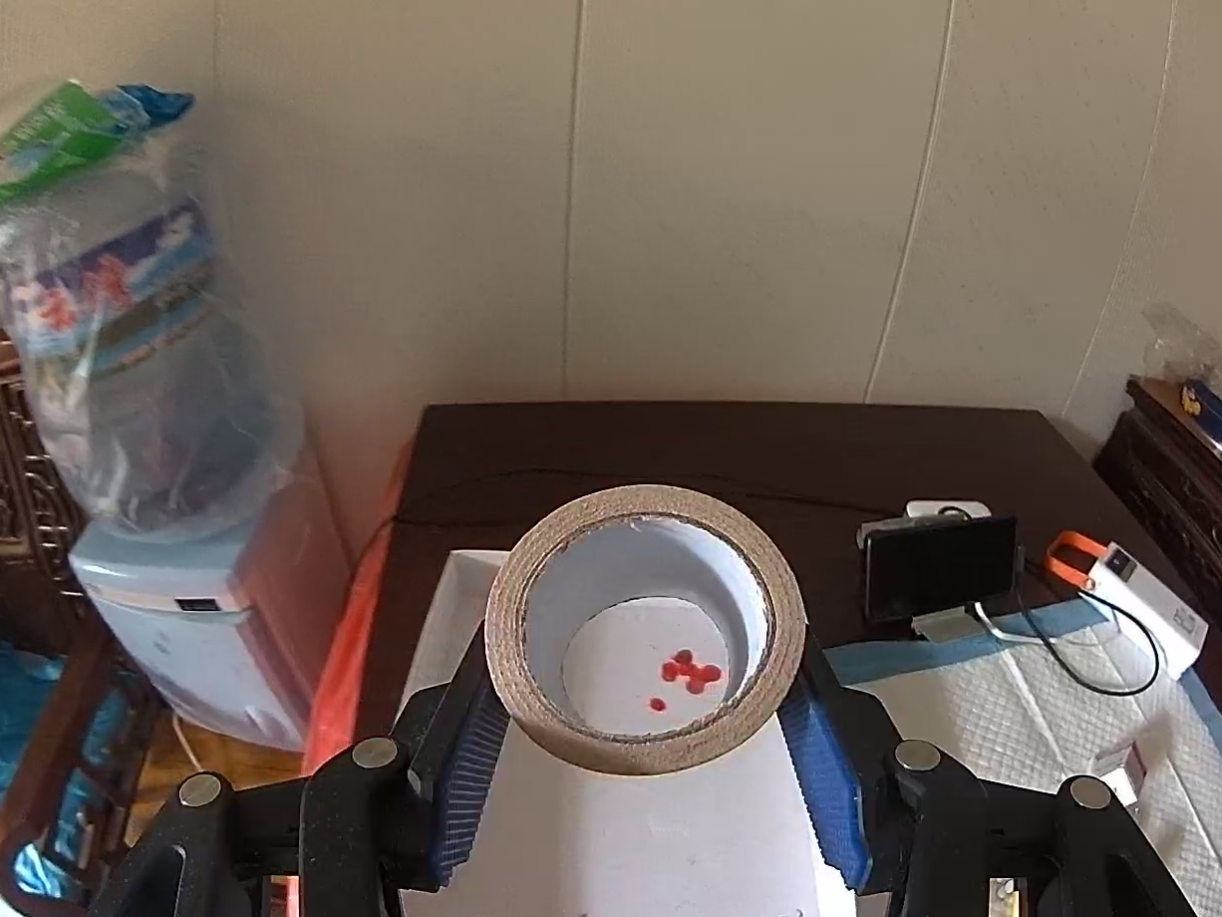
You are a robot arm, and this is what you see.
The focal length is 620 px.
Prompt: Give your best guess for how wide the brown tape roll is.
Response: roughly 2.1 inches

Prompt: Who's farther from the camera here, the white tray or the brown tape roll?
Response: the white tray

